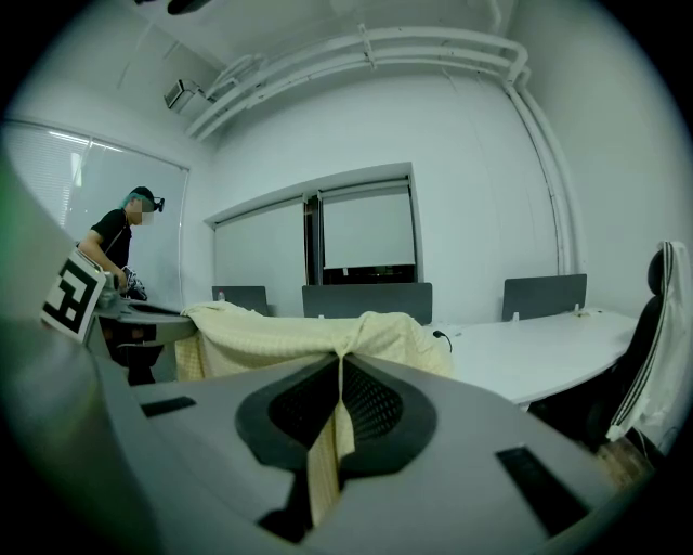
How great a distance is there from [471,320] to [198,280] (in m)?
2.498

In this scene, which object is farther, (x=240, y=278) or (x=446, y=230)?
(x=240, y=278)

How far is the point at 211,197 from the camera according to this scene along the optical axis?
1.488 m

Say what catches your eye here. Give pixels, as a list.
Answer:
- chair (638, 336)
- person (116, 244)

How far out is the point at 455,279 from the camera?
854 millimetres

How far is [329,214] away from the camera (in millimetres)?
1256

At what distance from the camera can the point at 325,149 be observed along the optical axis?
3.485 feet

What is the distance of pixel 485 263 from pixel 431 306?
430mm

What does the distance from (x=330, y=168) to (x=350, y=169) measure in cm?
15.0

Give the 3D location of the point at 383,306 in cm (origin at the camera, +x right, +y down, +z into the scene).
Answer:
(21.6, 18.3, 90.8)

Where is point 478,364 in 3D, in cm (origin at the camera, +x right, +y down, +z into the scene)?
(46.6, 32.0, 44.1)

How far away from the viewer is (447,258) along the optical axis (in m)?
0.862

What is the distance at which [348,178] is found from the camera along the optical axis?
1092 mm

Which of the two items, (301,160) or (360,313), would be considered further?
(301,160)

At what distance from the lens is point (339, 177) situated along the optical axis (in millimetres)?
1078

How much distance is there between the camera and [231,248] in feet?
5.051

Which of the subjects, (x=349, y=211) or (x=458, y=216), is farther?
(x=349, y=211)

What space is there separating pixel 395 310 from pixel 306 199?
110.9cm
